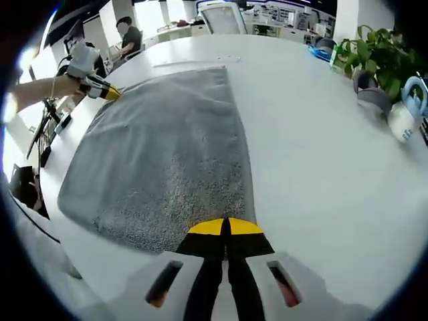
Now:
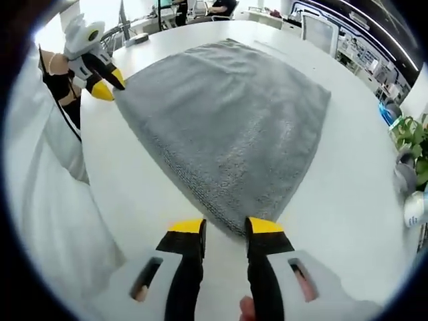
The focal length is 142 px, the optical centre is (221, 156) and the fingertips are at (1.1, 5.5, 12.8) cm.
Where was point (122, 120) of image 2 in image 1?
[84, 232]
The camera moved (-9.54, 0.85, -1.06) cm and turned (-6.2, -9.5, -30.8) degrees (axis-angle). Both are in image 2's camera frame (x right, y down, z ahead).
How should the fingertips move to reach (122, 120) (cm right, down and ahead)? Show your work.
Same point in image 1: (84, 232)
Lens distortion: too large to triangulate
Depth by eye ≈ 17.0 cm
Right of the camera ≈ -15.0 cm
Down from the camera ≈ -5.4 cm
Offset = (right, down, depth) - fingertips = (-15.0, -5.4, 17.0) - (1.1, 5.5, 12.8) = (-16.1, -10.9, 4.2) cm
Is that point where the fingertips would close? no
